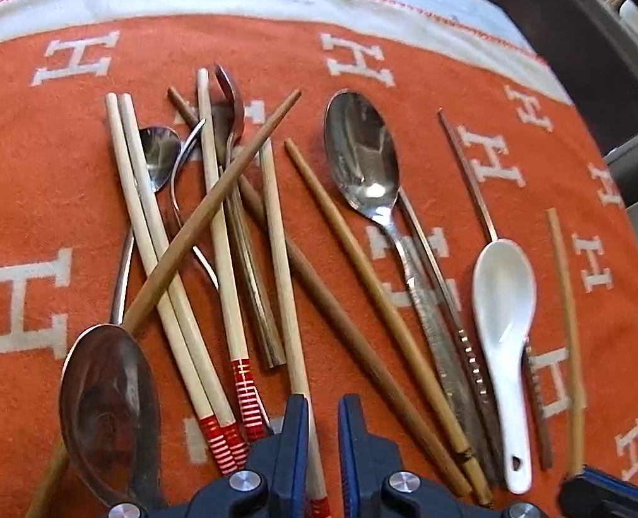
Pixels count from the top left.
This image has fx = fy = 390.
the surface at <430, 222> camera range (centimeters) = 19.3
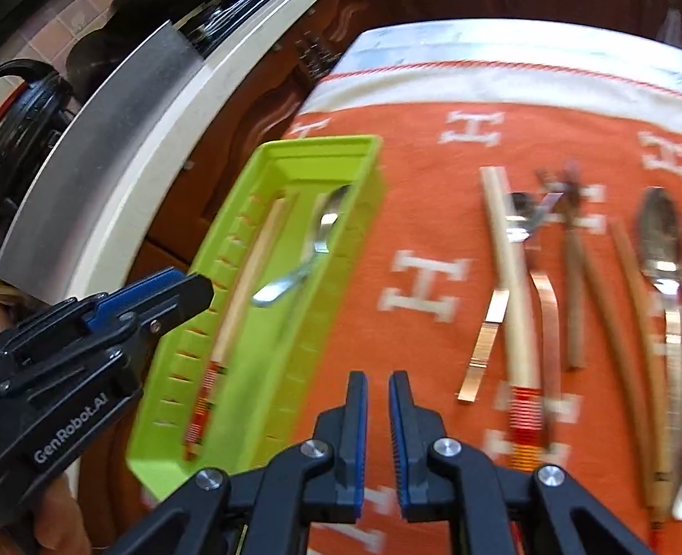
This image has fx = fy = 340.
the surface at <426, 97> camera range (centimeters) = 29.0
